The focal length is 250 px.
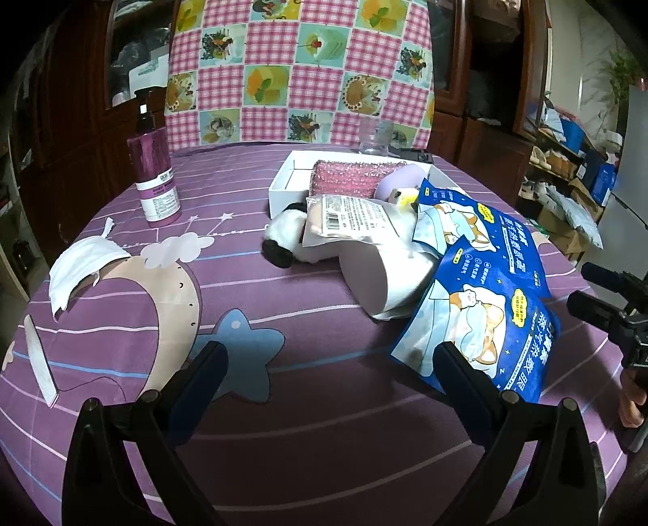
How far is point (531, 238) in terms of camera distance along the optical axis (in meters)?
0.180

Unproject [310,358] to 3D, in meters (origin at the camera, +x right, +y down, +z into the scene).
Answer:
(-0.013, 0.059, 0.159)

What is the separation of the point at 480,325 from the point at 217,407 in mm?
171

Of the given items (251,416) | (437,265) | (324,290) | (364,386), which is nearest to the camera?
(251,416)

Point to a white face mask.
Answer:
(81, 263)

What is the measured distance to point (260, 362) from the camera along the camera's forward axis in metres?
0.154

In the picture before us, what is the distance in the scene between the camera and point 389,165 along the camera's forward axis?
0.233 metres

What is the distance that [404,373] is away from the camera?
5.99 inches

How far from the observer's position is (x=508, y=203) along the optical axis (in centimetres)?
82.6

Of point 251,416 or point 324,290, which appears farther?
point 324,290

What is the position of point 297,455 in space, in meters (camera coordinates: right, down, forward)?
(-0.018, 0.102, 0.109)

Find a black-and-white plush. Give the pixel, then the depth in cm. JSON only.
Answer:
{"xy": [286, 239], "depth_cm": 21.8}

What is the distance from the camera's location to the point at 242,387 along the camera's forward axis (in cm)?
13.9

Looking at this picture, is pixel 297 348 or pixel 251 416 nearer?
pixel 251 416

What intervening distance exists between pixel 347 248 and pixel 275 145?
539 mm

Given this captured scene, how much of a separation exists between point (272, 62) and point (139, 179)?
45.9 cm

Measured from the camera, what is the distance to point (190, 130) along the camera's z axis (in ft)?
1.754

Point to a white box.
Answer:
(283,179)

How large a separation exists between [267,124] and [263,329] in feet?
1.985

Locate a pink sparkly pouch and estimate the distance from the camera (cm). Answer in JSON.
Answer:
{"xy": [352, 179], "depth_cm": 22.8}

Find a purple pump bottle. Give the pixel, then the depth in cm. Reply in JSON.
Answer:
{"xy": [154, 179], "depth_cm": 24.1}

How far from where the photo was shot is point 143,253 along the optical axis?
23.4 centimetres
